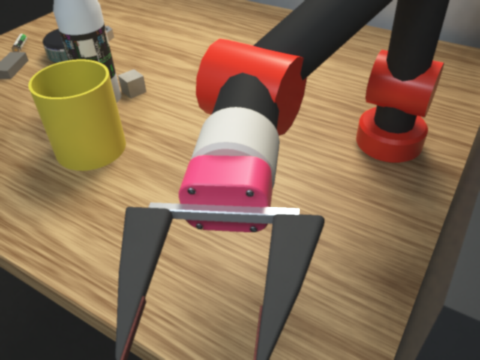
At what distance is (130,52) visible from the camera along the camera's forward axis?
2.591ft

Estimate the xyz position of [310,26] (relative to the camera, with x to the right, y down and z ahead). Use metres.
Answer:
(0.055, -0.120, 0.347)

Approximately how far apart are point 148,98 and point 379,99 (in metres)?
0.344

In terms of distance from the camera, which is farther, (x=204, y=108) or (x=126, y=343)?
(x=204, y=108)

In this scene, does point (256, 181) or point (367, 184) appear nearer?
point (256, 181)

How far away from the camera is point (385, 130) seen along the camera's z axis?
1.781ft

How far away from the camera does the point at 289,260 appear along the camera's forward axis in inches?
8.94

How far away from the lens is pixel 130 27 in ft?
2.854

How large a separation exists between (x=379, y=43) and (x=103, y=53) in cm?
48.2

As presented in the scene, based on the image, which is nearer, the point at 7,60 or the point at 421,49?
the point at 421,49

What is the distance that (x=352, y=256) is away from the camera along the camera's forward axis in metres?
0.448

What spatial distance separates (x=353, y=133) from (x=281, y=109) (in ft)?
0.932

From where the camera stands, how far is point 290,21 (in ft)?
1.157

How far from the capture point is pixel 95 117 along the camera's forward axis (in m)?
0.516

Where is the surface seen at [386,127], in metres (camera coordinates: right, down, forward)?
(0.178, -0.064, 0.540)

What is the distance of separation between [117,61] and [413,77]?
0.498 m

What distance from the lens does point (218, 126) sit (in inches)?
11.08
